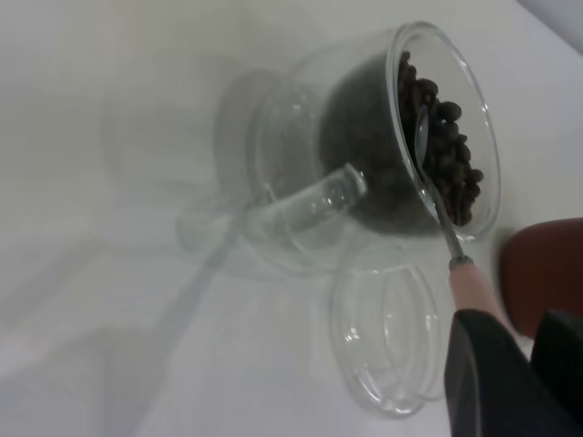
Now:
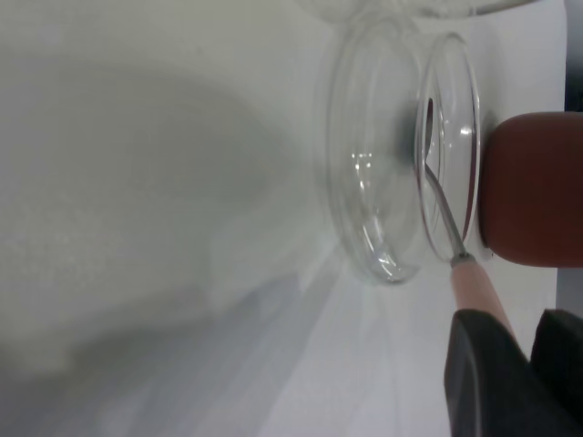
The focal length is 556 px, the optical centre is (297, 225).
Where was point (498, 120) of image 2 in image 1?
[513, 231]
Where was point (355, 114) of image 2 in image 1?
[363, 310]
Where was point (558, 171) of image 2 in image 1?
[559, 276]
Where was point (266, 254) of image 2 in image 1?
[318, 422]
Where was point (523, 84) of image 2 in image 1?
[542, 182]
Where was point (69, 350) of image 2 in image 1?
out of view
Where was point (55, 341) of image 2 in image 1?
out of view
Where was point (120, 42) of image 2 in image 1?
[222, 356]
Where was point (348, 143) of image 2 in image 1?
[362, 331]
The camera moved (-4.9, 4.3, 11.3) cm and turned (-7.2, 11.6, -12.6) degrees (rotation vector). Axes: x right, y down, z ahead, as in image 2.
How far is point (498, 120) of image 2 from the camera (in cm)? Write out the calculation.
In image 1: (513, 231)
Lens distortion: small
Without the rotation = (513, 231) rotated by (7.2, -11.6, 12.6) degrees = (394, 195)
Shift in x = 394 - 498 = -104 px
Pixels from centre = 394 - 297 = 97 px
Depth = (focal length * move right - pixels from centre * move ahead) / shift = (556 * (-4.9) - 97 * 11.3) / (-104) = (-2724.4 - 1096.1) / (-104) = -3820.5 / (-104) = 36.7 cm
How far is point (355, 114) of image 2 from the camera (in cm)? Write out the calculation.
In image 1: (363, 310)
Lens distortion: small
Without the rotation = (363, 310) rotated by (7.2, -11.6, 12.6) degrees = (238, 240)
Shift in y = 240 - 114 = 126 px
Pixels from centre = 240 - 225 = 15 px
Depth = (focal length * move down - pixels from centre * move ahead) / shift = (556 * 4.3 - 15 * 11.3) / 126 = (2390.8 - 169.5) / 126 = 2221.3 / 126 = 17.6 cm
